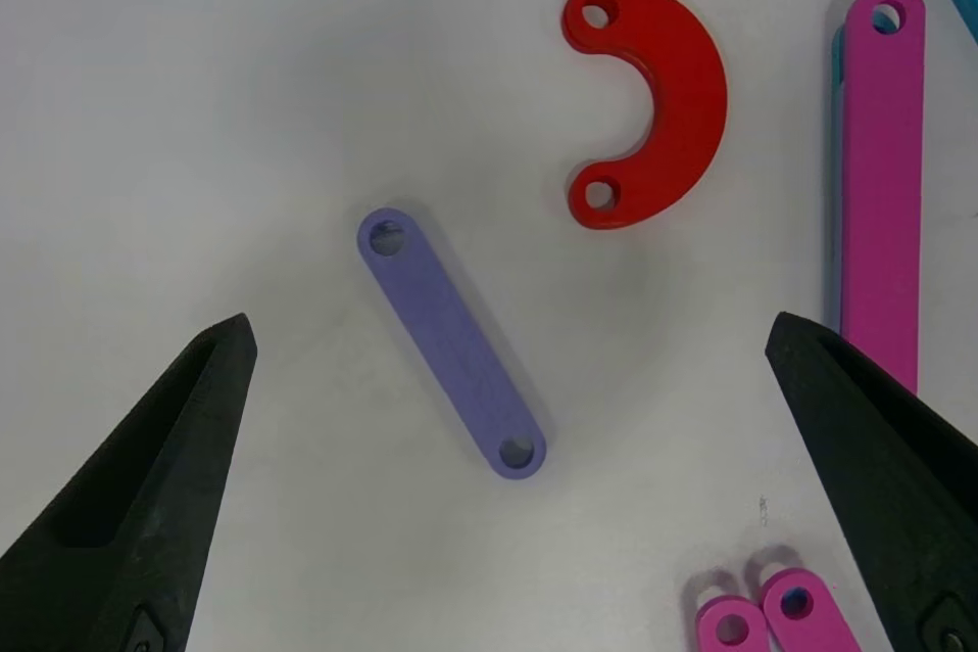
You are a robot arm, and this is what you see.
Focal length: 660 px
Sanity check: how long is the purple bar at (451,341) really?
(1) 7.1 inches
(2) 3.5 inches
2
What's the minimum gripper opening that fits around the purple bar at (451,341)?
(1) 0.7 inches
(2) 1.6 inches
1
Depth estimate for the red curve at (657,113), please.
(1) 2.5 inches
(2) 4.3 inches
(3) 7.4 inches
3
